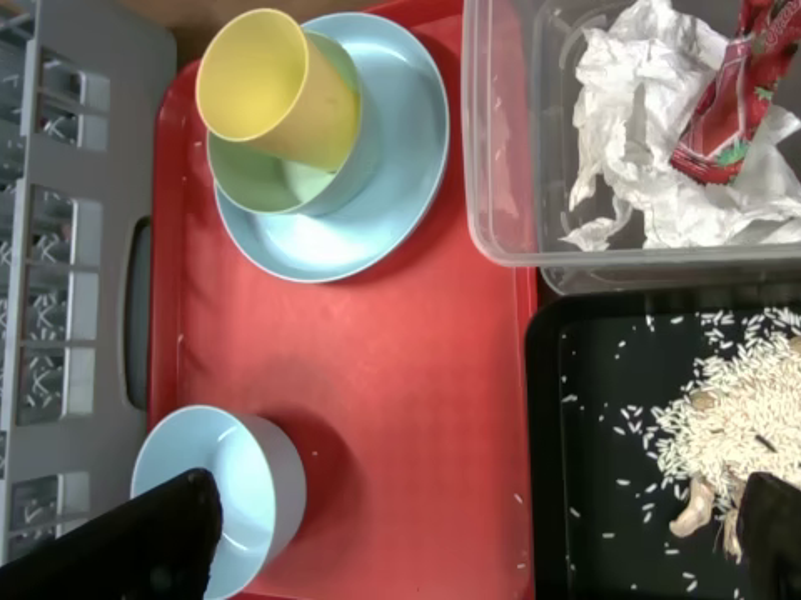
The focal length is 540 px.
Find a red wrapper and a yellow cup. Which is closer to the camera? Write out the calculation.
Red wrapper: pixel (735, 99), depth: about 25.0 cm
Yellow cup: pixel (279, 92), depth: about 31.3 cm
Comparison: 25.0 < 31.3
Closer: red wrapper
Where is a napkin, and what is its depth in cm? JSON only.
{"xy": [651, 132], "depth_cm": 26.4}
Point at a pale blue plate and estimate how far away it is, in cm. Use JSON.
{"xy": [401, 184], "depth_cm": 35.4}
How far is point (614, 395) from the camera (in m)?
0.298
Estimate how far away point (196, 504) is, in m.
0.087
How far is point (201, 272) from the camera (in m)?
0.411
